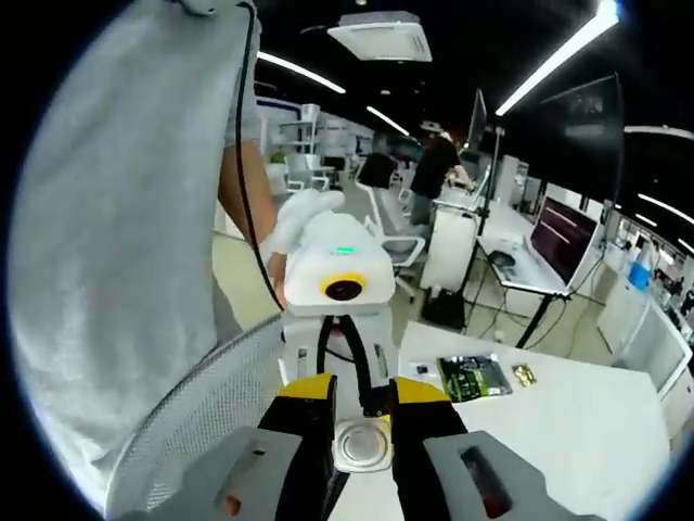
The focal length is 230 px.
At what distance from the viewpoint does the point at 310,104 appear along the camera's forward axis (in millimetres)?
3953

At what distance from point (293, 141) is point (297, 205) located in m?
5.41

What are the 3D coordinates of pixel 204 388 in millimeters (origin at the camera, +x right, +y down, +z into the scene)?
(-132, 97, 141)

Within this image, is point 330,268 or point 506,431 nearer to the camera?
point 330,268

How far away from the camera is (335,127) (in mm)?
4510

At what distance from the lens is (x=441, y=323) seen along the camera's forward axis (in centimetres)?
147.3

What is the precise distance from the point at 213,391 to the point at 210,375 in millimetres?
15

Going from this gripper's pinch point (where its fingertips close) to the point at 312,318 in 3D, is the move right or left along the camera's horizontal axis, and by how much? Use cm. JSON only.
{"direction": "left", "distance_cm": 4.8}

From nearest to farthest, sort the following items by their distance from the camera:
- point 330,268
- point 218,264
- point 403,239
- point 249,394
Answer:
point 330,268 < point 249,394 < point 403,239 < point 218,264

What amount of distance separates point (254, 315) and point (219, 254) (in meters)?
1.20

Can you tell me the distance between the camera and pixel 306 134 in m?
4.41

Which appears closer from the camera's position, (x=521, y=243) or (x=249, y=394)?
(x=249, y=394)

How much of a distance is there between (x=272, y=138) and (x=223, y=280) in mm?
3762

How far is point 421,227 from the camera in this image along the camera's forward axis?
6.041ft

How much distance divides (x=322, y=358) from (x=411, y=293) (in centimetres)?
172.5

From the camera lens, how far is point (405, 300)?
1801 millimetres

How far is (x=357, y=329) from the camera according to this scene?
0.17 m

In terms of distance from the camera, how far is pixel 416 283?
6.648 feet

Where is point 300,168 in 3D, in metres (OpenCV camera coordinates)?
(-0.847, -1.446, 2.887)

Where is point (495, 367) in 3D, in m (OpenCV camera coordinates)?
(0.293, 0.208, 0.414)

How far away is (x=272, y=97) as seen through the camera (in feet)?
11.77

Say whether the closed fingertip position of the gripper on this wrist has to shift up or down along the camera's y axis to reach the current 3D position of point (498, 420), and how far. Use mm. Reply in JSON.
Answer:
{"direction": "down", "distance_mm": 215}

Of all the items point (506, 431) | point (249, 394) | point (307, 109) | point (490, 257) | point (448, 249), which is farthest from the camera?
point (307, 109)

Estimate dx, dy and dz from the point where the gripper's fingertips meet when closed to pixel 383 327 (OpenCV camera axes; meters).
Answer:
(0.005, -0.014, 0.043)

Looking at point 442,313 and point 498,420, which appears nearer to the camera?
point 498,420

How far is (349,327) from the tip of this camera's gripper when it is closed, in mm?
48
